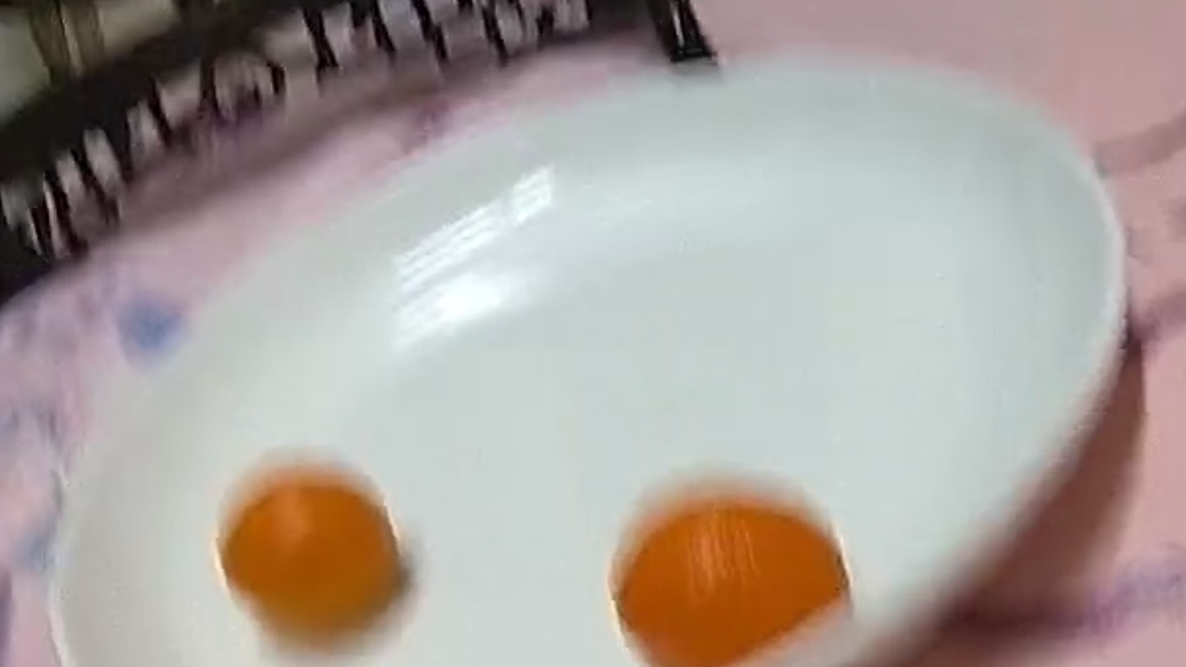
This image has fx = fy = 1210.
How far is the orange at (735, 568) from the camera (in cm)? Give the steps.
Real size ~ 3.7 cm
Edges: (622, 625), (820, 526)
Apparent size = sqrt((820 - 622)**2 + (625 - 526)**2) = 221 px
Distance from the camera = focal length * real size / apparent size = 1210 * 3.7 / 221 = 20.3 cm
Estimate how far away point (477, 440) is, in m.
0.294
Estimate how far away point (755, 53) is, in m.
0.438
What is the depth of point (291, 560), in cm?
23.1
